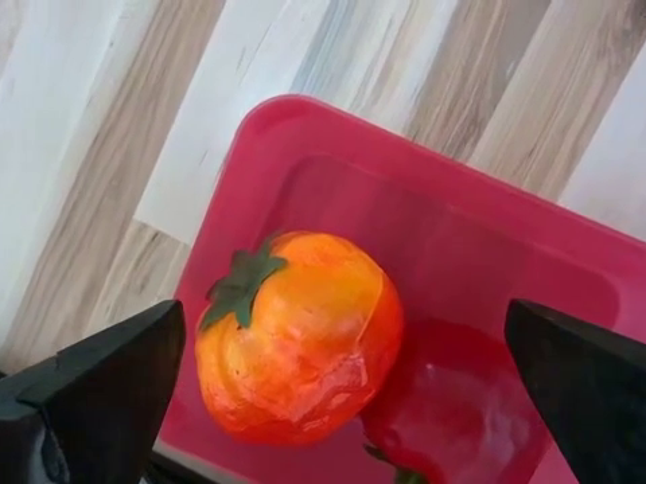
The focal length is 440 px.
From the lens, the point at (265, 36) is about 20 centimeters away.
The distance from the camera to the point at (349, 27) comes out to 20 centimeters.
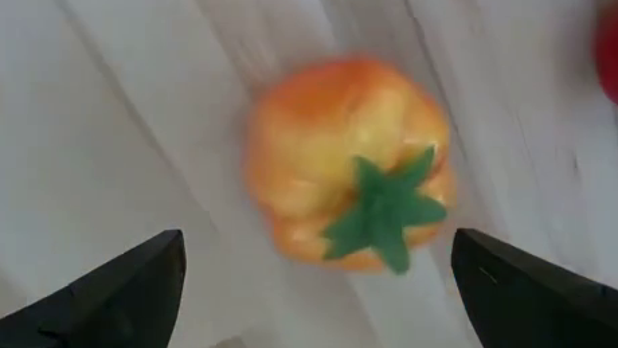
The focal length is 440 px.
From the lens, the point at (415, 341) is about 25 centimeters away.
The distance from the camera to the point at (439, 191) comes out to 15 centimeters.
